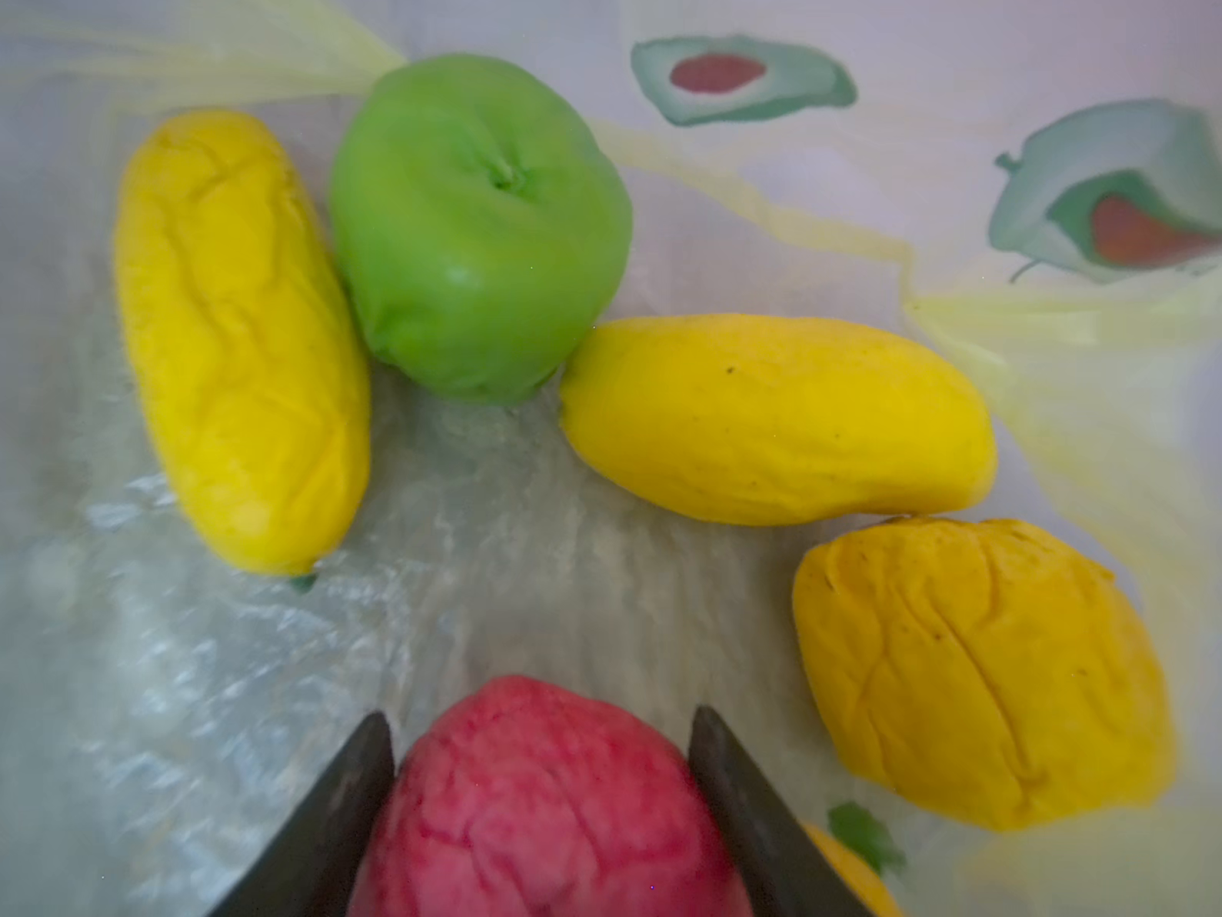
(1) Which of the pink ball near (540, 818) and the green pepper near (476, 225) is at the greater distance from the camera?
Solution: the green pepper
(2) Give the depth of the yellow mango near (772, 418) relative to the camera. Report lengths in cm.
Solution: 13 cm
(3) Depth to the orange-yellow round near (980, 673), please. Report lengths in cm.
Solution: 11 cm
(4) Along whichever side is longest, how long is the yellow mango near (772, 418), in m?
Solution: 0.11 m
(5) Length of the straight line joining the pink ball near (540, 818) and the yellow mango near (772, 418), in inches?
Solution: 4 in
